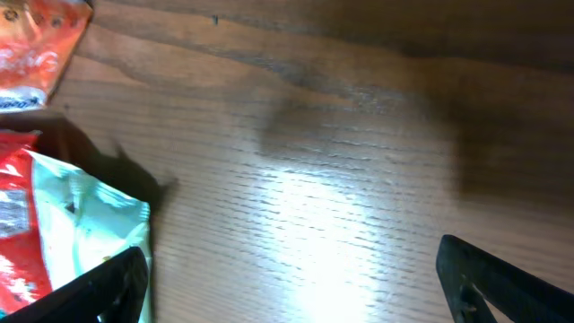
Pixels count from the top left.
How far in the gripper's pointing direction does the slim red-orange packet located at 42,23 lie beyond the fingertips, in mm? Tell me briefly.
Around 69mm to go.

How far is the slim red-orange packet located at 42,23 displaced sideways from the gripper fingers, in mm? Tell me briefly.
Just about 108mm to the left.

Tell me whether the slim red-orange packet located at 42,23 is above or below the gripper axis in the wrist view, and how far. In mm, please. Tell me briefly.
Shift 73mm up to line up.

